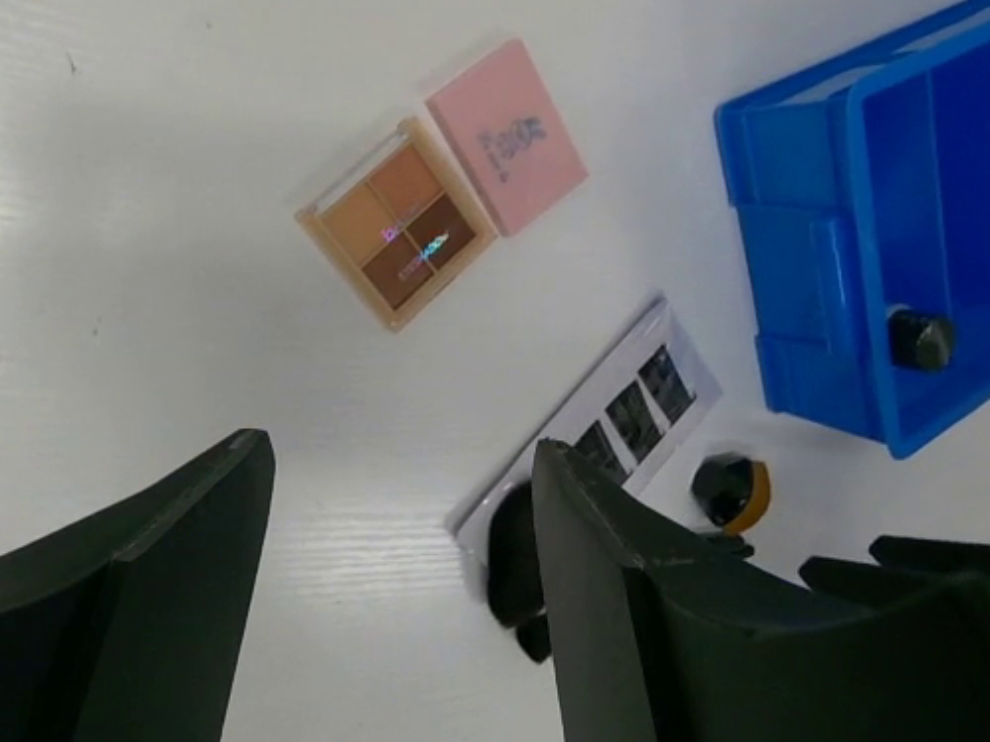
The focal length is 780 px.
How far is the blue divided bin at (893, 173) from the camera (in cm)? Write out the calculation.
Physical span ≈ 21.7 cm
Opposite edges: (888, 37), (958, 419)
Span in pixels = sqrt((958 - 888)^2 + (419 - 37)^2) = 388 px
Depth = focal length * physical span / span in pixels = 780 * 21.7 / 388 = 43.6 cm
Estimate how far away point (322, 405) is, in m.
0.35
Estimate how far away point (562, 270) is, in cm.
38.9
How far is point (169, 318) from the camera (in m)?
0.31
